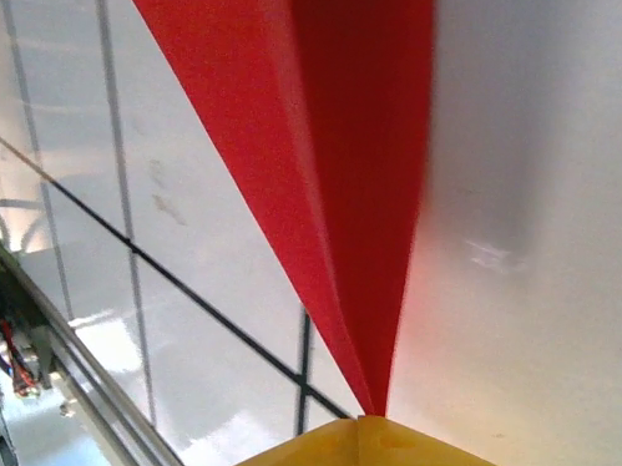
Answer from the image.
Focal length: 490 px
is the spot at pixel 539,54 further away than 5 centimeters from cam Yep.
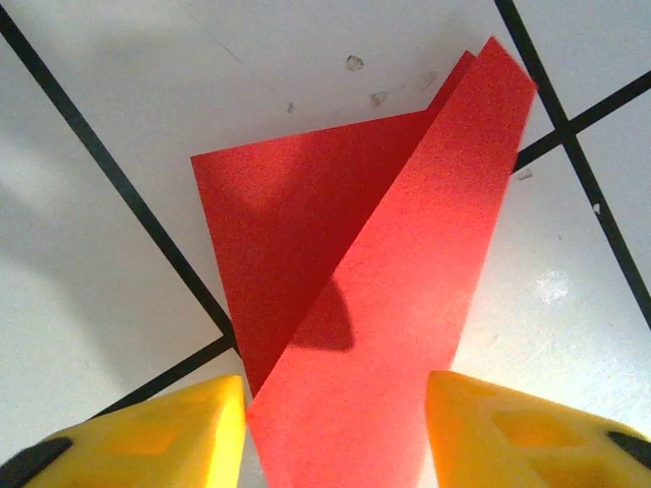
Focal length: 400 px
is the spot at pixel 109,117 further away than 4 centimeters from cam Yep.
